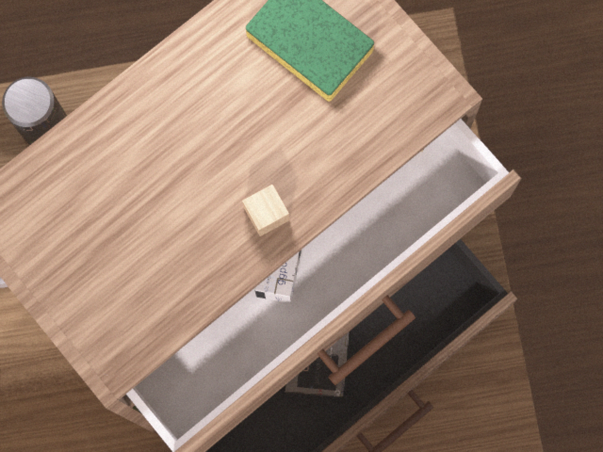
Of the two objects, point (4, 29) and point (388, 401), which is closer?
point (388, 401)

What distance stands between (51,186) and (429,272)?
2.130 ft

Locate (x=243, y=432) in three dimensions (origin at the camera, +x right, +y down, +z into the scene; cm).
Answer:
(-7.4, 26.5, 188.7)

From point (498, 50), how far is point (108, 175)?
1.445m

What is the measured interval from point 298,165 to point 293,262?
0.332 ft

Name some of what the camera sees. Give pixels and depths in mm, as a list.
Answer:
- sponge [311,42]: 1429 mm
- can [31,107]: 1863 mm

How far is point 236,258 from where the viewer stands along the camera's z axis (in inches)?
55.73

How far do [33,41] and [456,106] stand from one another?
147.9 centimetres

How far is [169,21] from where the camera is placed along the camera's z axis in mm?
2756

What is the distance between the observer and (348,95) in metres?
1.446

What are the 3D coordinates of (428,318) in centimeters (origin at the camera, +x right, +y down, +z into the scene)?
(16.4, 12.0, 191.3)

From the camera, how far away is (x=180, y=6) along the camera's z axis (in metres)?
2.761

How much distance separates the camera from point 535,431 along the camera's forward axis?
190.0cm

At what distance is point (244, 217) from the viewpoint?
1.423m

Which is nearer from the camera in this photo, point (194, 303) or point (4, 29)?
point (194, 303)

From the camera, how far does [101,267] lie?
1415 millimetres

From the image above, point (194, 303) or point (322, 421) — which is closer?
point (194, 303)

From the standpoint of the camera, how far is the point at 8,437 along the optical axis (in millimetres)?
1905
